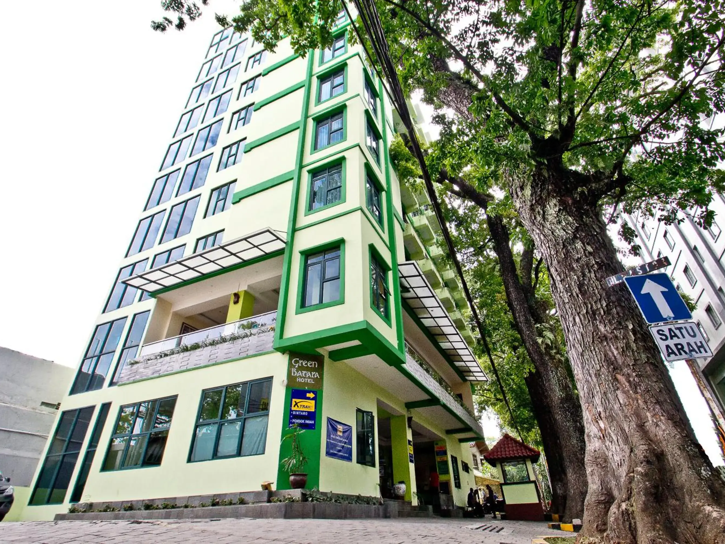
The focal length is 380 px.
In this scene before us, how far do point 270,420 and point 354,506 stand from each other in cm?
303

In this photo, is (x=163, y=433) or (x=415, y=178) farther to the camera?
(x=415, y=178)

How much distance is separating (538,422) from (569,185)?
927 cm

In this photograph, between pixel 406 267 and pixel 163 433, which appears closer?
pixel 163 433

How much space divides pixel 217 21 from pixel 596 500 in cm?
1065

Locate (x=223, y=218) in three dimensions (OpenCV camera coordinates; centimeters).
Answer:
(-644, -249, 1768)

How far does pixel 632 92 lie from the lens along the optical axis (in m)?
7.32

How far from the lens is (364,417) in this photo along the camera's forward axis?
497 inches

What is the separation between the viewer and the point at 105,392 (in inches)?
583

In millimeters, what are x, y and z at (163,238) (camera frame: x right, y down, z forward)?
(-10132, -1698, 19377)

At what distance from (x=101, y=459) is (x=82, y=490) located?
6.20ft

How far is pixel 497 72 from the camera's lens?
7.50 m

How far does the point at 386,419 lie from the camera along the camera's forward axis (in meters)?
17.8

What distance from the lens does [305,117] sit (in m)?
16.5

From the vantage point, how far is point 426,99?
33.2 feet

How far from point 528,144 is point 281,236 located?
8.90 meters

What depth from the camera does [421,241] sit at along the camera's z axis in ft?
80.1

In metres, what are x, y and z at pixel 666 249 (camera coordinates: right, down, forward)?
(22.31, -1.64, 28.48)

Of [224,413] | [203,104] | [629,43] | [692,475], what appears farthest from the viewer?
[203,104]

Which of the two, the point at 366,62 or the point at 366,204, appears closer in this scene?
the point at 366,204

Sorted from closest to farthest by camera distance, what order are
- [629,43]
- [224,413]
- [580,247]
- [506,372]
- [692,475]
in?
1. [692,475]
2. [580,247]
3. [629,43]
4. [224,413]
5. [506,372]

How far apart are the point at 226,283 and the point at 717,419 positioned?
21.7 metres

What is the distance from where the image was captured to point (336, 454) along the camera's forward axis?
1058 centimetres
